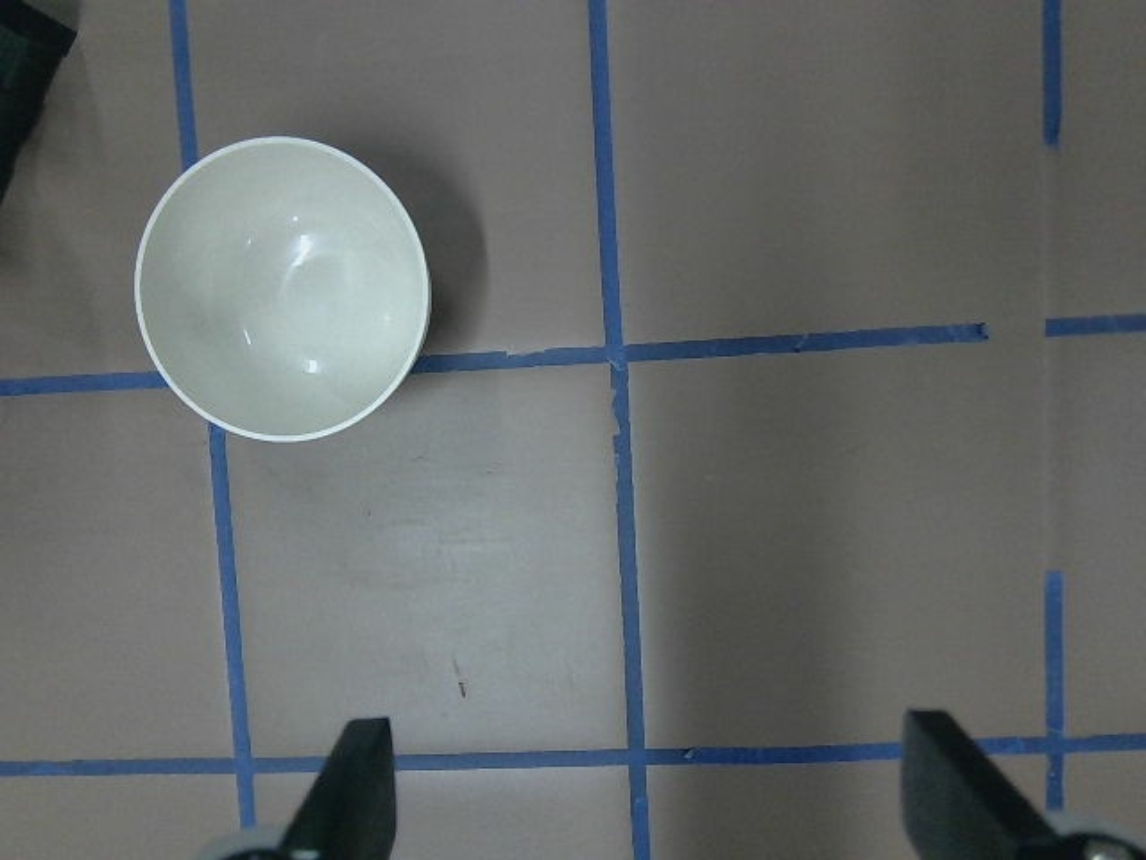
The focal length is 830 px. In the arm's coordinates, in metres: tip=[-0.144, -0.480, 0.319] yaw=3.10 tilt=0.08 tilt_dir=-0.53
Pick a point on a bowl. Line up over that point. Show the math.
Bowl: at (283, 278)
Spot straight below the gripper: (636, 493)
Offset right in the image ≈ -0.202 m
Offset up in the image ≈ 0.125 m
Image right, in the arm's axes = (cos(yaw), sin(yaw)) = (cos(3.10), sin(3.10)) = (-0.999, 0.042)
Image up, in the arm's axes = (-sin(yaw), cos(yaw)) = (-0.042, -0.999)
Move = offset right * image right + offset up * image up = -0.202 * (-0.999, 0.042) + 0.125 * (-0.042, -0.999) = (0.197, -0.133) m
New position = tip + move = (-0.144, -0.480) + (0.197, -0.133) = (0.053, -0.613) m
Length of the move = sqrt(0.197^2 + (-0.133)^2) = 0.238 m
Already lined up (within 0.02 m)? 0.238 >= 0.02, so no
